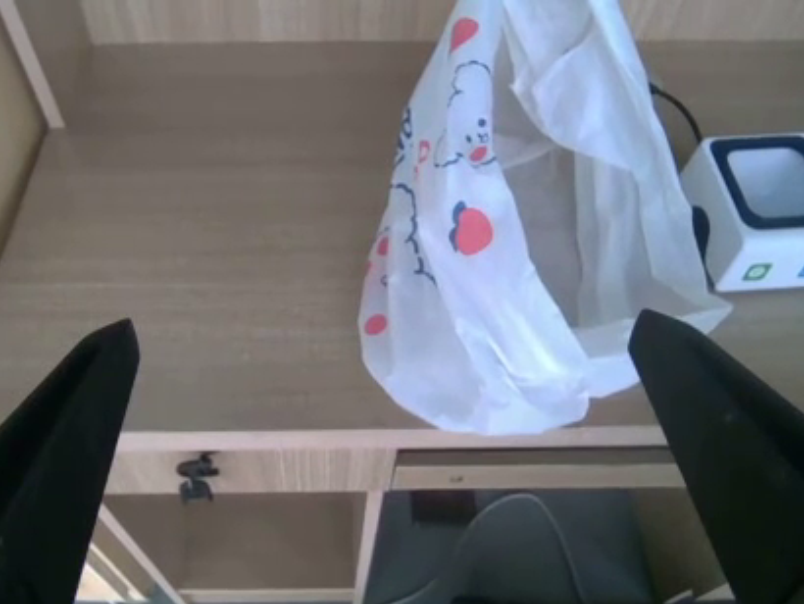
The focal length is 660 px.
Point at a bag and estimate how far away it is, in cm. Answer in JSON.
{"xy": [479, 255], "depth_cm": 36.8}
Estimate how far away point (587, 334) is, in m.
0.38
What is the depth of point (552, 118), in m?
0.53
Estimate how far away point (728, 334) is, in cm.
50.0
